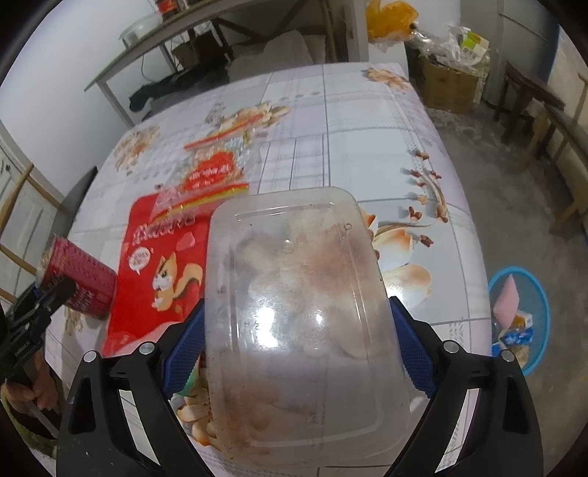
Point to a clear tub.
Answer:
(305, 312)

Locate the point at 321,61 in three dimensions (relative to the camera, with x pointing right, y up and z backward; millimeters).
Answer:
(112, 944, -908)

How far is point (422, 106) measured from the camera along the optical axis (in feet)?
0.826

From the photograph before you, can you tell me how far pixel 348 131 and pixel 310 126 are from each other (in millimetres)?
46

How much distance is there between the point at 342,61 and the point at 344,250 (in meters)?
1.424

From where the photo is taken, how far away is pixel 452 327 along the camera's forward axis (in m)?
0.114

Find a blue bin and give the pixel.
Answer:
[529, 286]

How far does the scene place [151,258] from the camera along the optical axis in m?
0.187

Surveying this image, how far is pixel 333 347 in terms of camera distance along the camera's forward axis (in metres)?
0.081

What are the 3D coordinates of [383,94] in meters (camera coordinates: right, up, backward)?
(0.114, 0.203, -0.248)

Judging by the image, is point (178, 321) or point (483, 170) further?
point (483, 170)

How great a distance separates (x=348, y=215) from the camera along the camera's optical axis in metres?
0.111

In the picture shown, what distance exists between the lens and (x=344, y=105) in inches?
9.71

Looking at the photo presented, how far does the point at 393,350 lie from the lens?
78 millimetres

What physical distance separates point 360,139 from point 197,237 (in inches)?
7.18

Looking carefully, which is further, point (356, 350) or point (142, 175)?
point (142, 175)

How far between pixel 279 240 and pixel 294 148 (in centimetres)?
15.1

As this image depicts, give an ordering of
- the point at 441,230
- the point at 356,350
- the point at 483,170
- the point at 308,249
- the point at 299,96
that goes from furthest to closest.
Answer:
1. the point at 483,170
2. the point at 299,96
3. the point at 441,230
4. the point at 308,249
5. the point at 356,350

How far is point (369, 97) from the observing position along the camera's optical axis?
247 mm
